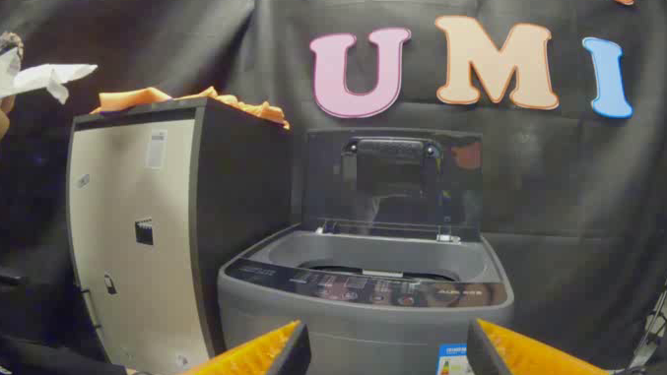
What's the z-distance of the spot at <633, 228> from the camera?
61.1 cm.

What's the z-distance of the spot at <193, 122> from the camera?
38.1 cm.

What's the z-distance of the spot at <388, 21> from the camera?
84.8 cm.

What's the z-distance of the spot at <354, 319> from the camera?
30.7 cm.

